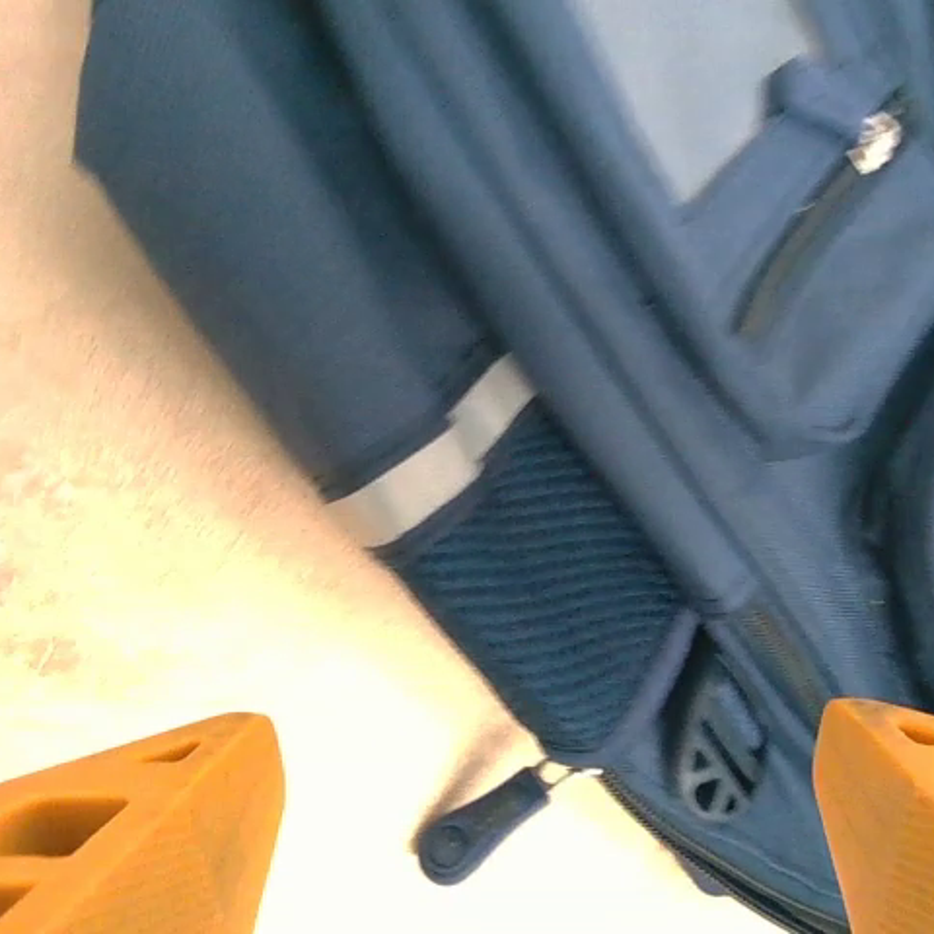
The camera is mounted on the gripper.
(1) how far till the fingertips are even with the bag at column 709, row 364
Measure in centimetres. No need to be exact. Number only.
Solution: 8
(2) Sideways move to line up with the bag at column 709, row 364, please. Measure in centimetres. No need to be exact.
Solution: 3 right
